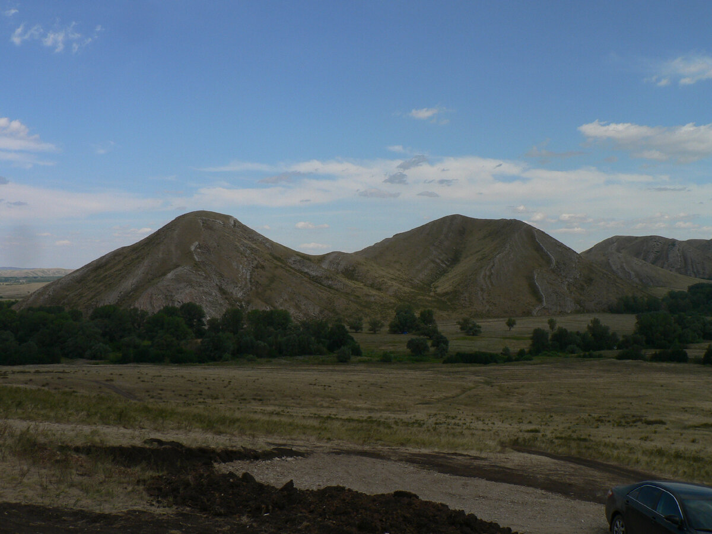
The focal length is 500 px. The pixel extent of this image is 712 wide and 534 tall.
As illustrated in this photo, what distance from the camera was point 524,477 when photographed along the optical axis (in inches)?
653

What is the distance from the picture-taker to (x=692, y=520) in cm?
877

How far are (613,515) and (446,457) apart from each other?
336 inches

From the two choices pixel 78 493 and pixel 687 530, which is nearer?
pixel 687 530

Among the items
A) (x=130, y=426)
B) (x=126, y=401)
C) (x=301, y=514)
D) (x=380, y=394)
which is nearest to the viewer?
(x=301, y=514)

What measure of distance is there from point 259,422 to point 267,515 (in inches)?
525

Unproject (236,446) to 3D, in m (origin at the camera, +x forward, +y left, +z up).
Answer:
(16.38, 3.89, -5.84)

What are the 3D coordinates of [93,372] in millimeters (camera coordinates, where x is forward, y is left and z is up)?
(54156, 28252, -11333)

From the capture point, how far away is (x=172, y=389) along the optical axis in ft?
144

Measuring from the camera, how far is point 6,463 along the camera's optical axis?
12.1 meters

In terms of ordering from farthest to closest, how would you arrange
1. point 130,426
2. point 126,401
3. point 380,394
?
point 380,394, point 126,401, point 130,426

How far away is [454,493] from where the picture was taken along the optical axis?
46.3 ft

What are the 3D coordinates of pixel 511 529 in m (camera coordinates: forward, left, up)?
(10.77, -3.32, -5.62)

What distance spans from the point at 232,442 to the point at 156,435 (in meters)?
2.56

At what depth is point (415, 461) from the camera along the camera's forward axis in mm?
17797

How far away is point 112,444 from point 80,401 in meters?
10.9

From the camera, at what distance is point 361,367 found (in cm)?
7444

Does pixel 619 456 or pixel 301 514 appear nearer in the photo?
pixel 301 514

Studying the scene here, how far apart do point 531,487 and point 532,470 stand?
2.71m

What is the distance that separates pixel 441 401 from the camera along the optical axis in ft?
153

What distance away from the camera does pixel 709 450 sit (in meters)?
25.3

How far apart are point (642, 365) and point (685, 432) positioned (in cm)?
4835

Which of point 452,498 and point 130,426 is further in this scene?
point 130,426
